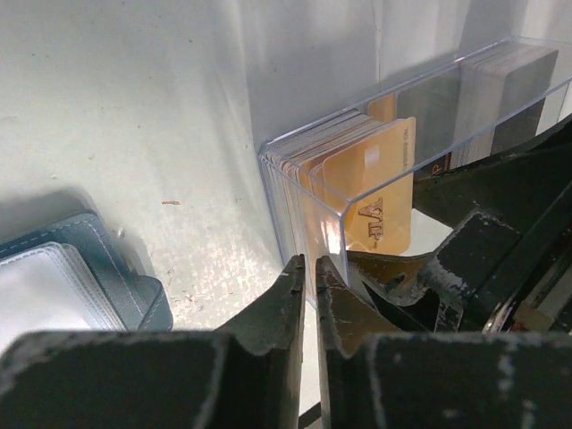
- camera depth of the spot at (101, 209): 0.151 m
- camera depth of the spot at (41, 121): 0.127 m
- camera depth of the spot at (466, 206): 0.177 m
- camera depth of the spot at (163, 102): 0.144 m
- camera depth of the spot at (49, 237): 0.137 m
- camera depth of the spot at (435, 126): 0.228 m
